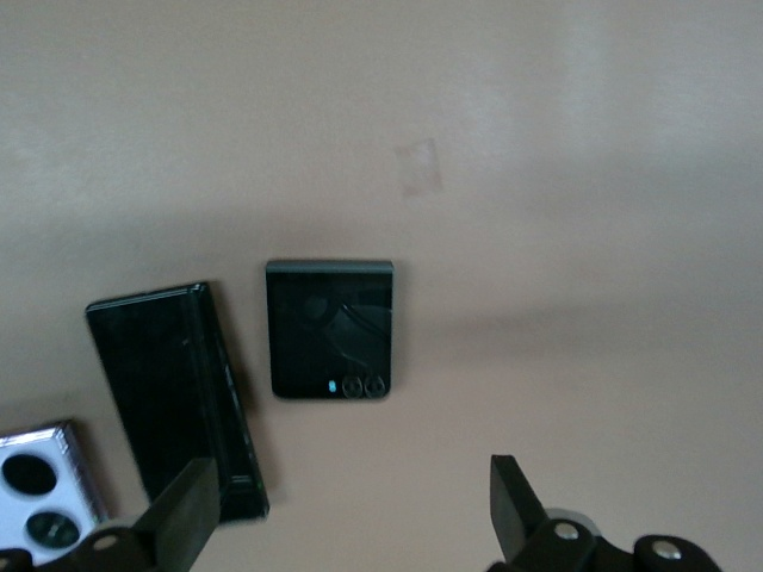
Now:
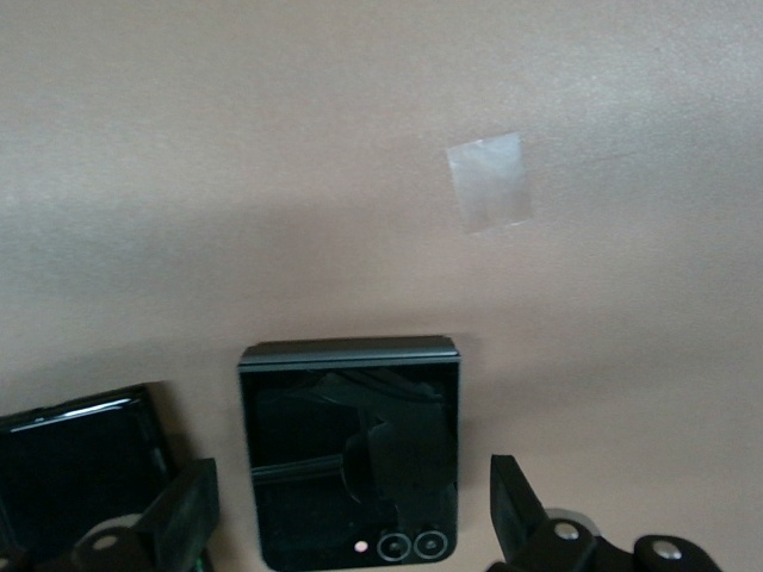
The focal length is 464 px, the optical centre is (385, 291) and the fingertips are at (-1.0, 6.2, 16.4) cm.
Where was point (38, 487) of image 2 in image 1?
[140, 337]
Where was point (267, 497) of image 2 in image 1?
[277, 350]
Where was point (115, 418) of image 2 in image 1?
[189, 297]
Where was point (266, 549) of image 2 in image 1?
[275, 385]
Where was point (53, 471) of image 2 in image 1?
[149, 328]
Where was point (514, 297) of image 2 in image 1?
[431, 239]
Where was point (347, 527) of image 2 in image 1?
[324, 372]
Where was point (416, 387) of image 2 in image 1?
[367, 286]
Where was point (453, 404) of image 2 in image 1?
[389, 299]
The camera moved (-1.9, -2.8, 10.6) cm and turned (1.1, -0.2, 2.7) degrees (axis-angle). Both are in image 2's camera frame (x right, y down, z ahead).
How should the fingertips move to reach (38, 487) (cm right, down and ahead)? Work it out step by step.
Match in image 1: (140, 337)
Lens distortion: small
With the camera's turn undone = (140, 337) rotated by (-1.1, 0.2, -2.7) degrees = (144, 357)
Parallax in y = 357 − 487 = -130 px
Pixels from centre = 357 − 291 = 66 px
Depth = (focal length × move down − pixels from centre × move ahead) ÷ parallax = (464 × (-2.8) − 66 × 10.6) ÷ (-130) = (-1299.2 − 699.6) ÷ (-130) = -1998.8 ÷ (-130) = 15.4 cm
Right of the camera = (x − centre x) × depth ÷ focal length = (38 − 385) × 15.4 ÷ 464 = -11.5 cm
Down from the camera = (y − centre y) × depth ÷ focal length = (487 − 291) × 15.4 ÷ 464 = 6.5 cm
From the fingertips = (right, down, depth) − fingertips = (-11.5, 6.5, 15.4) − (-1.0, 6.2, 16.4) = (-10.5, 0.3, -1.0) cm
Between the fingers? no
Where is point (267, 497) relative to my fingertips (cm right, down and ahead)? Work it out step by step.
Match in image 1: (277, 350)
Lens distortion: small
With the camera's turn undone = (277, 350) rotated by (-1.1, 0.2, -2.7) degrees = (282, 364)
Parallax in y = 364 − 497 = -133 px
Pixels from centre = 364 − 291 = 73 px
Depth = (focal length × move down − pixels from centre × move ahead) ÷ parallax = (464 × (-2.8) − 73 × 10.6) ÷ (-133) = (-1299.2 − 773.8) ÷ (-133) = -2073 ÷ (-133) = 15.6 cm
Right of the camera = (x − centre x) × depth ÷ focal length = (267 − 385) × 15.6 ÷ 464 = -4.0 cm
Down from the camera = (y − centre y) × depth ÷ focal length = (497 − 291) × 15.6 ÷ 464 = 6.9 cm
From the fingertips = (right, down, depth) − fingertips = (-4.0, 6.9, 15.6) − (-1.0, 6.2, 16.4) = (-3.0, 0.7, -0.8) cm
Between the fingers? maybe
